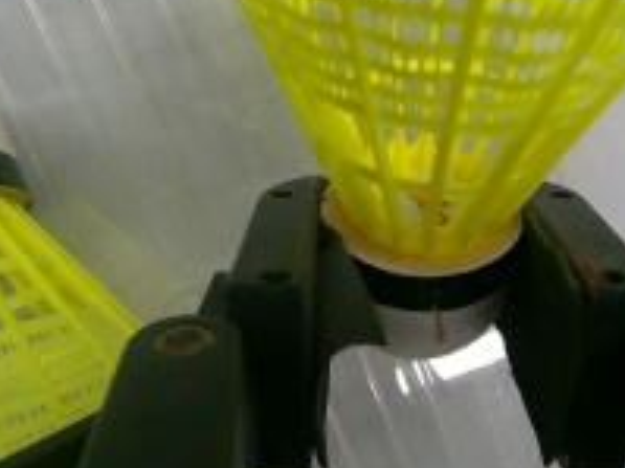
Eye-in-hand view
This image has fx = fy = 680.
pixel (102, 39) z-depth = 12.7 centimetres
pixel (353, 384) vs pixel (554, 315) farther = pixel (353, 384)
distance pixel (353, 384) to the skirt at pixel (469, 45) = 9.1 centimetres
